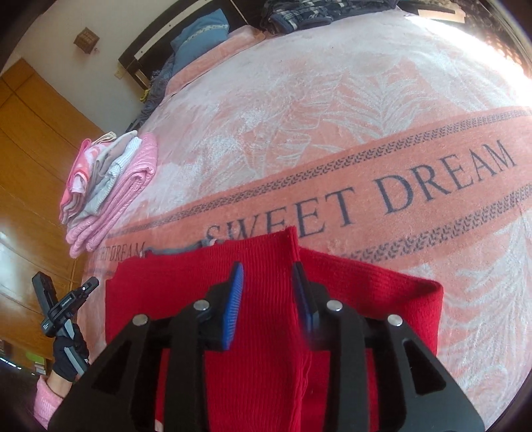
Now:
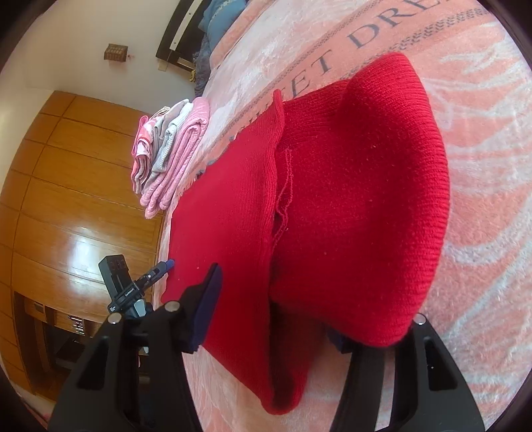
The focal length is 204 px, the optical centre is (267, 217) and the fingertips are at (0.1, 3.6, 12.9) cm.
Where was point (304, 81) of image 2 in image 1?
[315, 220]
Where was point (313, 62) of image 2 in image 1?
[327, 194]
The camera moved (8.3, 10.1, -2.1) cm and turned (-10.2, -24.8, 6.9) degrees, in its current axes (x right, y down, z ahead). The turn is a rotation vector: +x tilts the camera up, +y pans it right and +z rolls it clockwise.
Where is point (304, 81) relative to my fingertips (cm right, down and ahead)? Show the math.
Match in image 1: (315, 220)
Lens distortion: noticeable, but triangulation still works here
Corrected for the turn = (315, 220) rotated by (10.2, 24.8, -6.9) degrees = (426, 165)
Disparity in x = 426 − 304 = 122 px
Pixels from centre = 426 − 267 = 159 px
Depth = (focal length × move right − pixels from centre × move ahead) / disparity = (204 × 8.3 − 159 × (-2.1)) / 122 = (1693.2 − (-333.9)) / 122 = 2027.1 / 122 = 16.6 cm
Right of the camera ≈ 3.6 cm
Down from the camera ≈ -13.4 cm
From the fingertips = (right, down, depth) − fingertips = (3.6, -13.4, 16.6) − (0.1, 3.6, 12.9) = (3.5, -17.0, 3.7) cm
If I closed now, would that point be between the fingertips? no
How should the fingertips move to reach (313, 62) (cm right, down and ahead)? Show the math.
Match in image 1: (327, 194)
Lens distortion: too large to triangulate
Estimated depth ≈ 17.0 cm
Right of the camera ≈ 5.0 cm
Down from the camera ≈ -16.8 cm
From the fingertips = (right, down, depth) − fingertips = (5.0, -16.8, 17.0) − (0.1, 3.6, 12.9) = (4.9, -20.4, 4.1) cm
If I closed now, would that point be between the fingertips? no
